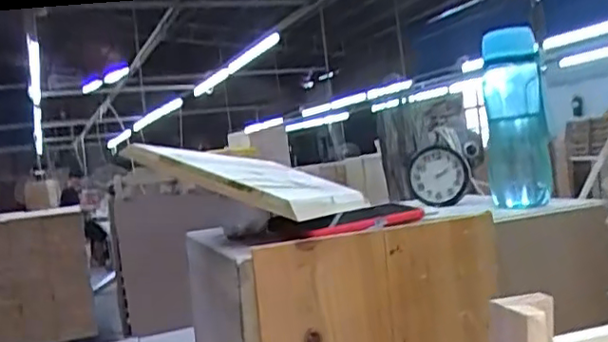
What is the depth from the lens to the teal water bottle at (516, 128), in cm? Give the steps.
Opposite edges: (510, 27), (522, 208)
True size parallel to the image plane: about 23.8 cm
Size in pixels = sqrt((522 - 510)^2 + (208 - 27)^2) = 181 px
Focal length: about 610 px
Distance from the camera = focal length * true size / size in pixels = 610 * 23.8 / 181 = 80.2 cm
